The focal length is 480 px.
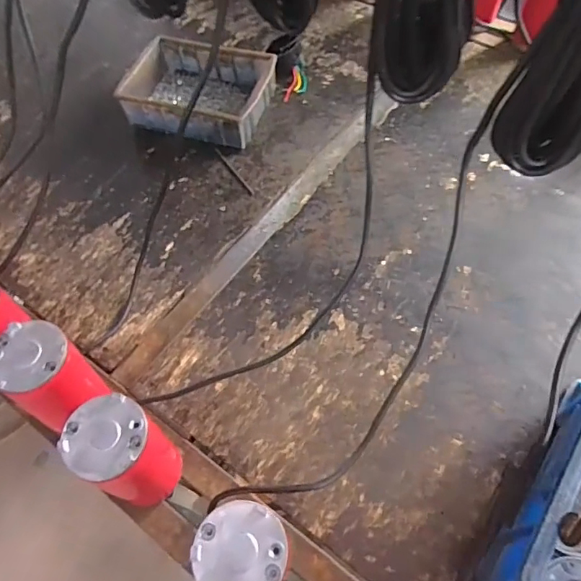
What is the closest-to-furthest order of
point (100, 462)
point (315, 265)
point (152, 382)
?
point (100, 462), point (152, 382), point (315, 265)

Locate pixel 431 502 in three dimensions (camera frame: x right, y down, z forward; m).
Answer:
(0.164, 0.246, 0.557)

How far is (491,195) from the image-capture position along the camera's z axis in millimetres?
779

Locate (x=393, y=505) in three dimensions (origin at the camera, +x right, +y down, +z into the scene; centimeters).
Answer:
(12.0, 24.9, 55.5)

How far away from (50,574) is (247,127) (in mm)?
1200

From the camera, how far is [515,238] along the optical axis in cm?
74.7

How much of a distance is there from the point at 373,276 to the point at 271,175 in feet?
0.843

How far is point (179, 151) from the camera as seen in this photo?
2.791 ft

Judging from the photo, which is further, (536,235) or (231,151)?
(231,151)

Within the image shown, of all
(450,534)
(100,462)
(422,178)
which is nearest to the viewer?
(100,462)

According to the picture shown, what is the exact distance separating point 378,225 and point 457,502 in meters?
0.401

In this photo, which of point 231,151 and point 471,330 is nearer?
point 471,330

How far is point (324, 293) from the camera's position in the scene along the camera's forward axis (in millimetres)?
698

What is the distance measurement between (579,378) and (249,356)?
43.0 centimetres

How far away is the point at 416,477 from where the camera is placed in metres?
0.571

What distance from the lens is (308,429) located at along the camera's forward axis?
60.0cm

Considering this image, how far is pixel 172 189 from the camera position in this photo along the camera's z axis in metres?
0.810

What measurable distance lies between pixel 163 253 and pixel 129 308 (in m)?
0.104

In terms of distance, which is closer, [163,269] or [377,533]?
[377,533]

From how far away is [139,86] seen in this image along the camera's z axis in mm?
895

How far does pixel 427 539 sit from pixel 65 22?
1135 mm

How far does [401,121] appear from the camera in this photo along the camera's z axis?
0.871m

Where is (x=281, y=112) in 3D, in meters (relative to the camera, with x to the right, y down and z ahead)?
(-0.017, -0.331, 0.895)
